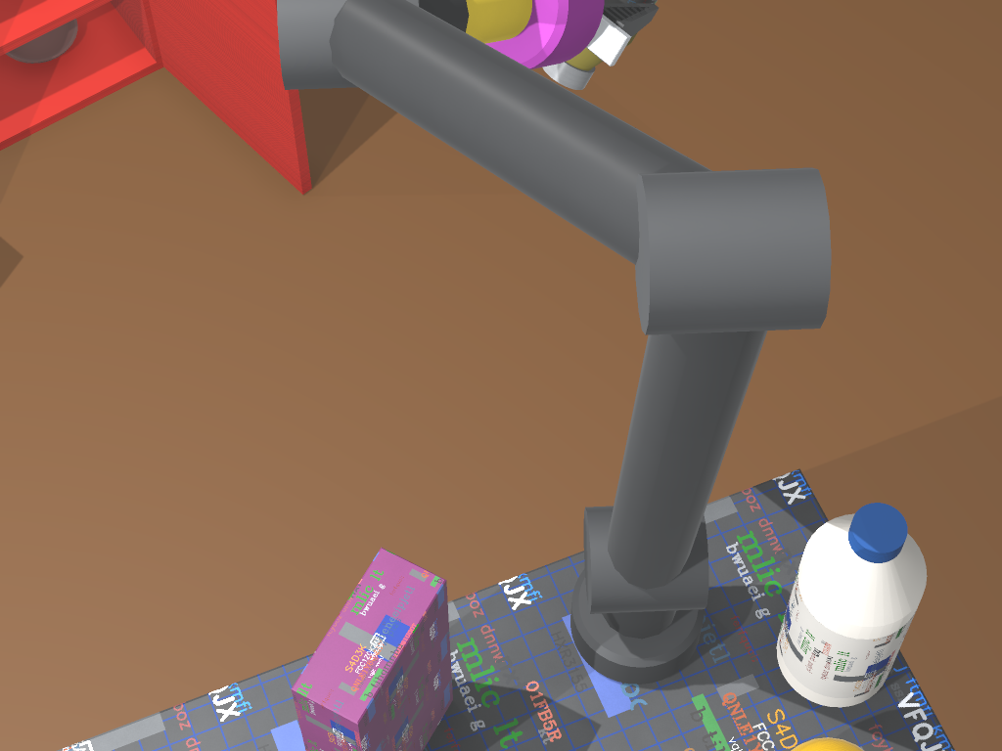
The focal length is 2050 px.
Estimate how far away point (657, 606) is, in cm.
115.9
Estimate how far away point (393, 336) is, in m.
2.338
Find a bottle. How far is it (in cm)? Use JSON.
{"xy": [850, 606], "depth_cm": 112.2}
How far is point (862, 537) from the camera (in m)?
1.095
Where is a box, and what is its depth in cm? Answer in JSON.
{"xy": [380, 664], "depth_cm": 105.8}
